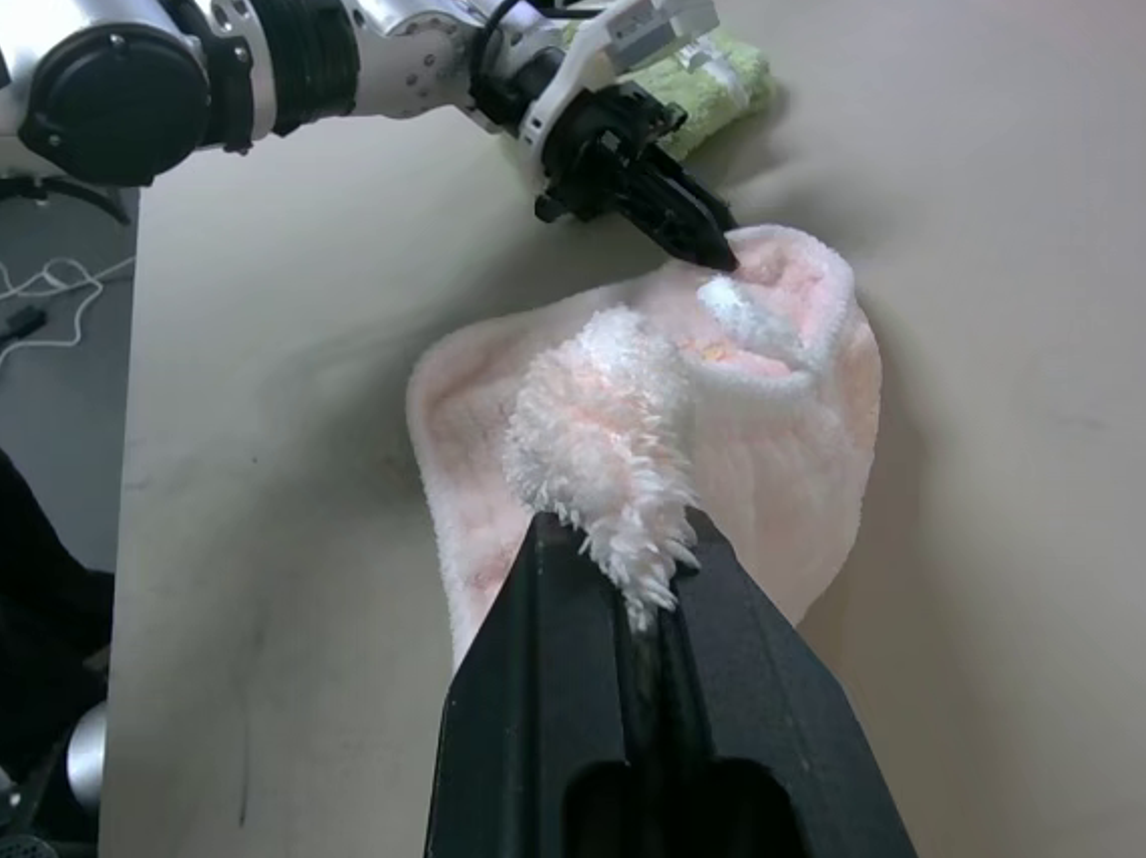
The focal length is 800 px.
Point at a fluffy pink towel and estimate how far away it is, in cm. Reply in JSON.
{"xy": [531, 392], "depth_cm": 9.6}
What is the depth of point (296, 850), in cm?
26.4
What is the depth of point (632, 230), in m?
0.440
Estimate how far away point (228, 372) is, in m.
0.427
